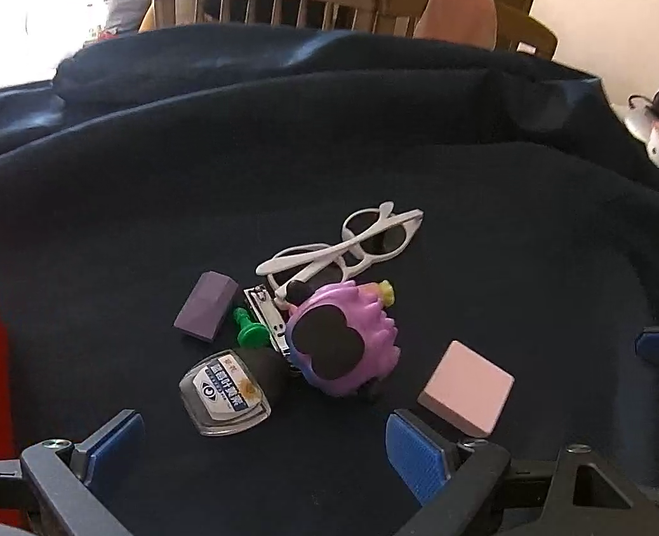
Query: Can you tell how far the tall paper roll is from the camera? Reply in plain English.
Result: I don't see any tall paper roll in this image.
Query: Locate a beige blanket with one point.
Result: This photo doesn't show any beige blanket.
Query: Where along the depth axis is the purple toy at (x=345, y=347), counting from the camera? Reply in plain English.
Result: I'd say 203 mm.
Query: Camera-to-purple block range? Reply in plain English.
Result: Maybe 240 mm.
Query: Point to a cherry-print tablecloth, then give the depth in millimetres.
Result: I'd need a view that shows the cherry-print tablecloth, and this one doesn't.
